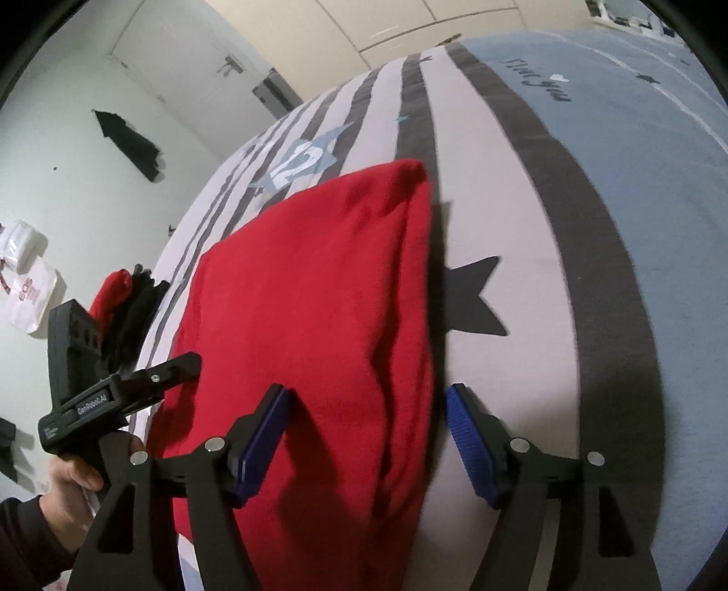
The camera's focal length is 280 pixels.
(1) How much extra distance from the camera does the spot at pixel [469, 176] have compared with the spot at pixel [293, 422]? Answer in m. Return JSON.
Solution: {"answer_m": 0.055}
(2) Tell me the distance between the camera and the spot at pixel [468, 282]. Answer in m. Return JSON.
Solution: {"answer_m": 0.134}
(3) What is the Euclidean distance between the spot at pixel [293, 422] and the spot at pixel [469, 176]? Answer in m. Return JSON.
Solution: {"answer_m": 0.185}
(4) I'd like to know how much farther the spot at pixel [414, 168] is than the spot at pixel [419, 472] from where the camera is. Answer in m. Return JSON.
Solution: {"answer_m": 0.053}
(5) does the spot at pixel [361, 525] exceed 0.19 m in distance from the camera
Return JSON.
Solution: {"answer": false}
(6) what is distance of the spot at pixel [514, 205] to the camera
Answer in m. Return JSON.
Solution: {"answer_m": 0.139}
